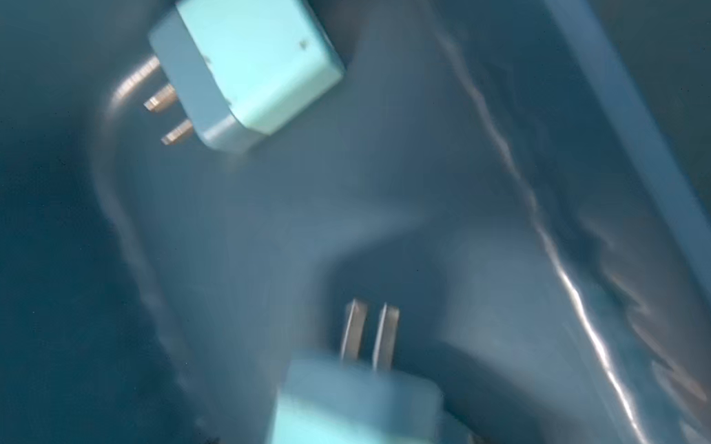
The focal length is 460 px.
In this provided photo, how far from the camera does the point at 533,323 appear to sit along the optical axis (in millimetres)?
147

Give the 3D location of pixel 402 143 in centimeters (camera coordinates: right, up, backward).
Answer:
(1.5, 2.4, -15.2)

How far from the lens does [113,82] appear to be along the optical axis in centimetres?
16.2

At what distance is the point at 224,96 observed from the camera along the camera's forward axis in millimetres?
134

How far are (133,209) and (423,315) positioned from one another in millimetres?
112

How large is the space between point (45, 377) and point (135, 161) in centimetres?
7.5

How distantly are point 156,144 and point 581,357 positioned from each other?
0.518 feet

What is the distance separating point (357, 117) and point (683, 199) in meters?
0.096

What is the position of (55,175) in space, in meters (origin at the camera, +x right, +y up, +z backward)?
(-0.104, 0.015, -0.155)

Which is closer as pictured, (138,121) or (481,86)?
(481,86)

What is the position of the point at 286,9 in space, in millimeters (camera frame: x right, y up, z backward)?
(-20, 57, -130)

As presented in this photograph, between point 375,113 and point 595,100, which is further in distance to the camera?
point 375,113

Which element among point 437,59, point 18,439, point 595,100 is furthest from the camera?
point 437,59

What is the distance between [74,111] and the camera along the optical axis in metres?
0.157

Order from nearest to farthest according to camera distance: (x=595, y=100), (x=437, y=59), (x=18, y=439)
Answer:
(x=595, y=100) < (x=18, y=439) < (x=437, y=59)

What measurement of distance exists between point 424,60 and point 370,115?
2.3cm

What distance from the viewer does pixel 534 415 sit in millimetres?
148

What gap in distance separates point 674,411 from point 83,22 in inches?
8.02

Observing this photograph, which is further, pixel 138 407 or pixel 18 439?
pixel 138 407

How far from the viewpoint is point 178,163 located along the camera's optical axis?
16.7cm

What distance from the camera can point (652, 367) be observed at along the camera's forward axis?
13.3 centimetres

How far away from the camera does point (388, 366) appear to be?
0.513 feet

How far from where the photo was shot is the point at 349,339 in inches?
6.20
